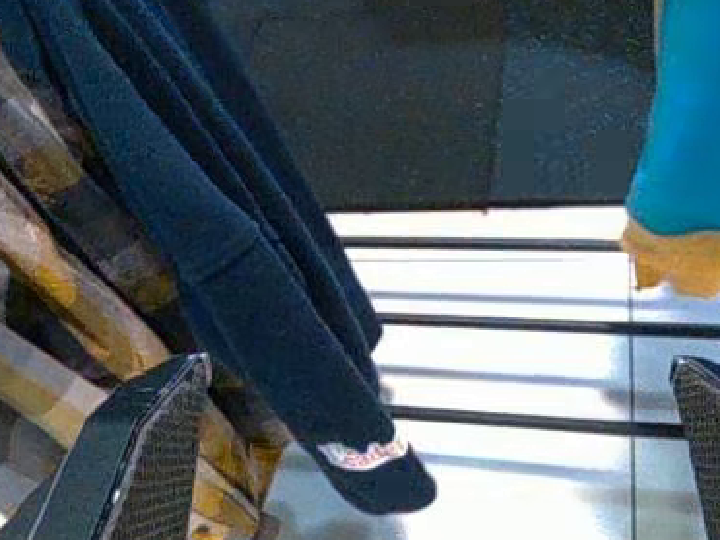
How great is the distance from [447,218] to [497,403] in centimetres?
29.7

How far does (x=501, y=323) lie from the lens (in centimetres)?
97.6

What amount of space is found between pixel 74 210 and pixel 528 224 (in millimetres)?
693

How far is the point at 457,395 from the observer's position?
0.941 m

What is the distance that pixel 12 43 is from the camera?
15.08 inches

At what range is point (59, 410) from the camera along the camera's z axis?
0.441 metres

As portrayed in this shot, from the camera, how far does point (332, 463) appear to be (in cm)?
62.7

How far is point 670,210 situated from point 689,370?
0.490 metres

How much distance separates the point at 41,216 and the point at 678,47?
40.2 centimetres

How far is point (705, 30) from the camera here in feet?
1.454

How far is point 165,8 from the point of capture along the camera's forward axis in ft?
1.545

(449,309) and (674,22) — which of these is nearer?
(674,22)

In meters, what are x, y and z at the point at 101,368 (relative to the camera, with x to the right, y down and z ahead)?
(-0.163, 0.062, 0.504)

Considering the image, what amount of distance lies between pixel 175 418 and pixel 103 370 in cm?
43.5

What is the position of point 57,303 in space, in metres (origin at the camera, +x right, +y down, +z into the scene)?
(-0.179, 0.020, 0.471)

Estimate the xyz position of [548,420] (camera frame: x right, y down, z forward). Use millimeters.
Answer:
(216, 172, 893)

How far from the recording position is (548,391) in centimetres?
91.5

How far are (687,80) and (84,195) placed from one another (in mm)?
383

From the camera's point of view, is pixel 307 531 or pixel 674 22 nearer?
pixel 674 22

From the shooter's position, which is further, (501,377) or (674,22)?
(501,377)

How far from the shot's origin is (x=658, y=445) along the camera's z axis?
0.856 metres
